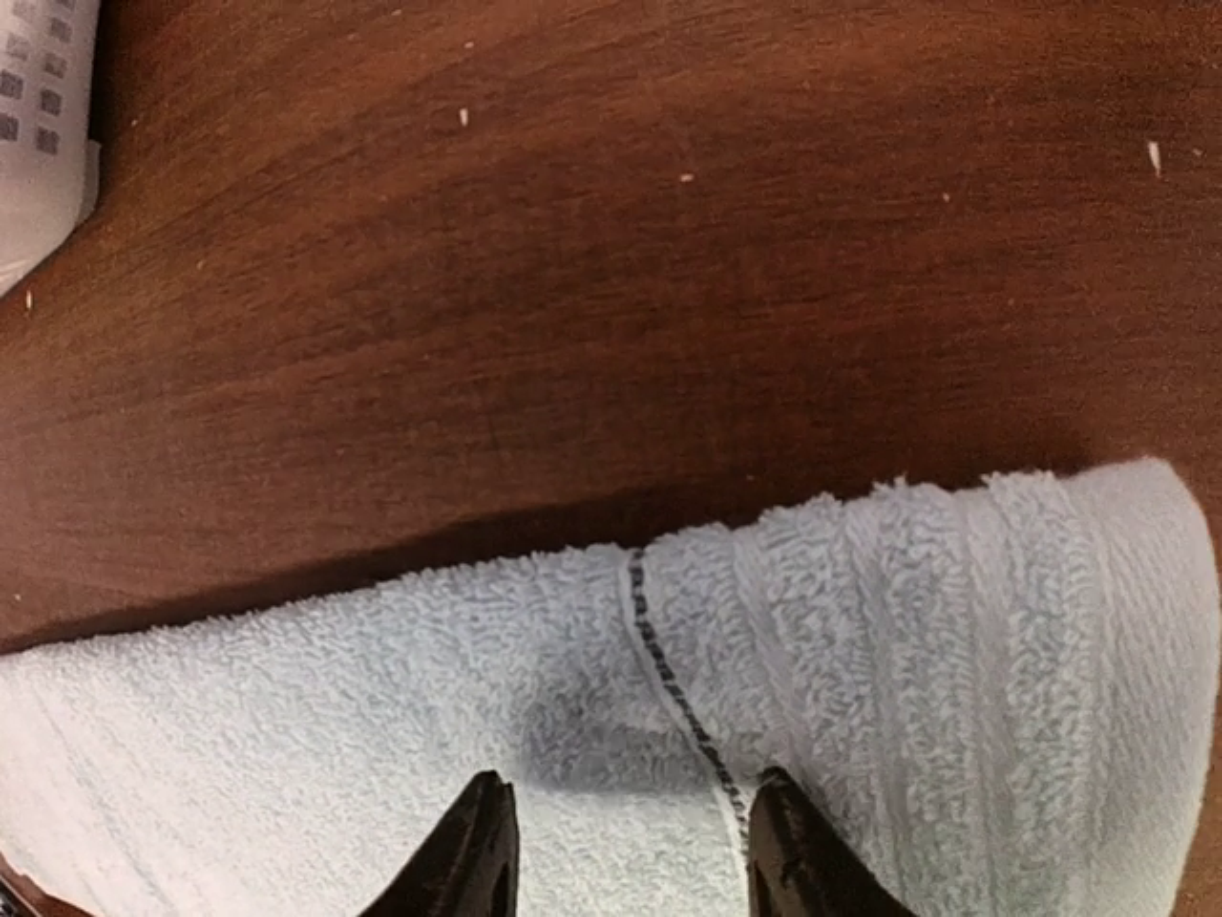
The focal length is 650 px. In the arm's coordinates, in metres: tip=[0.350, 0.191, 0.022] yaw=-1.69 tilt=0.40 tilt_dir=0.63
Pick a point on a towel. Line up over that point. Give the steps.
Towel: pixel (978, 669)
Where the gripper would land: (634, 793)
Gap right in the picture ≈ 0.049 m
Gap up in the picture ≈ 0.026 m
Picture right, in the arm's axes = (cos(yaw), sin(yaw)) = (cos(-1.69), sin(-1.69)) = (-0.119, -0.993)
Picture up, in the arm's axes = (-sin(yaw), cos(yaw)) = (0.993, -0.119)
Move = gap right × picture right + gap up × picture up = 0.049 × (-0.119, -0.993) + 0.026 × (0.993, -0.119) = (0.020, -0.052) m
Goal = tip + move = (0.350, 0.191) + (0.020, -0.052) = (0.370, 0.139) m
Length of the move = √(0.020² + (-0.052)²) = 0.056 m
Lined up before moving (within 0.02 m)? 0.056 ≥ 0.02, so no
